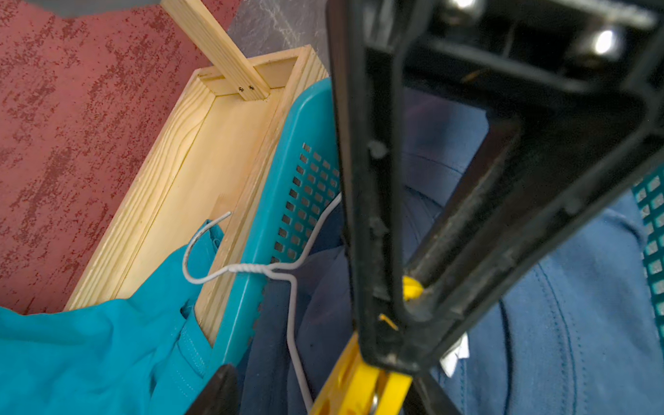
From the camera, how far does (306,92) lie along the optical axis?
0.931 feet

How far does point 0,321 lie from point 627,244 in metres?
0.49

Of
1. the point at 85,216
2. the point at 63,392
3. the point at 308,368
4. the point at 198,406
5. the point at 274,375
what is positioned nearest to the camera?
the point at 198,406

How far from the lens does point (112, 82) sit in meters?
0.48

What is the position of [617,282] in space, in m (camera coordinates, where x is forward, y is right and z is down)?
(0.121, 0.101, 0.024)

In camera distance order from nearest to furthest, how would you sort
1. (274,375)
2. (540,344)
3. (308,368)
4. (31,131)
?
(540,344), (308,368), (274,375), (31,131)

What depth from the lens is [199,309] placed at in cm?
30.3

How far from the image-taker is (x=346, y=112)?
0.06 metres

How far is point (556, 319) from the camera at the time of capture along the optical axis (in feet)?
0.39

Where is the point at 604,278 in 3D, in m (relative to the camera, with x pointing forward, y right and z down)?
(0.122, 0.098, 0.023)

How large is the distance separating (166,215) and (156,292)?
0.12 metres

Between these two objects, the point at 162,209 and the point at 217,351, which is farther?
the point at 162,209

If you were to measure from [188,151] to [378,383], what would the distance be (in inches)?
20.21

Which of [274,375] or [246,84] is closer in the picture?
[274,375]

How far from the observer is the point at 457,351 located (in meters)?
0.13

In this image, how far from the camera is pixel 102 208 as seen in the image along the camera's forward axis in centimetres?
48.3

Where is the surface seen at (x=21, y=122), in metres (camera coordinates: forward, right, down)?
(0.392, -0.390, -0.101)

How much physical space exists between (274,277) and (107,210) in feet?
1.39

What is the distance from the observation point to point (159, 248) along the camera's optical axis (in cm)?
44.4

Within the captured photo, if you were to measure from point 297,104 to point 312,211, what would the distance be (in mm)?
89

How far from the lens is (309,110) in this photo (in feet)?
0.94

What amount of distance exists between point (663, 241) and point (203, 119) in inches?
21.51

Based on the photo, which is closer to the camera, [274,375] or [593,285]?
[593,285]
